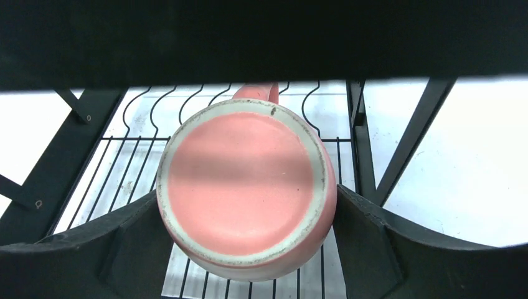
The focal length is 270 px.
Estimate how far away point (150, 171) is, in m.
0.300
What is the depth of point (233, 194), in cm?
8.7
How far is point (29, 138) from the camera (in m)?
0.330
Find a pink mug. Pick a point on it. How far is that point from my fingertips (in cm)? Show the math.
Where the fingertips would meet: at (256, 182), depth: about 14.9 cm
Pink mug: at (246, 189), depth: about 8.7 cm
Ahead = object depth - fingertip depth = 8.7 - 14.9 = -6.2 cm
Right of the fingertips: about -0.2 cm
Down from the fingertips: about -0.5 cm
Total distance = sqrt(ahead^2 + right^2 + down^2) = sqrt((-6.2)^2 + (-0.2)^2 + (-0.5)^2) = 6.2 cm
